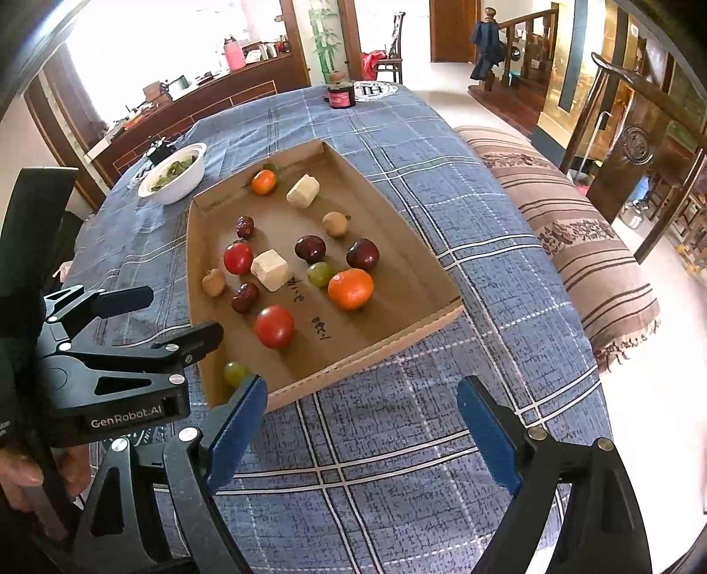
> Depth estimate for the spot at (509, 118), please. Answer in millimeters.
Around 1779 mm
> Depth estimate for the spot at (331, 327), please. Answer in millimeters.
Around 229 mm
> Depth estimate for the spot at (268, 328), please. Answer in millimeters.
Around 206 mm
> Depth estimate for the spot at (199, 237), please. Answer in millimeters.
Around 295 mm
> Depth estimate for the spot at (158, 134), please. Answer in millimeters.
Around 834 mm
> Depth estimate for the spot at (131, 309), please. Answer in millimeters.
Around 157 mm
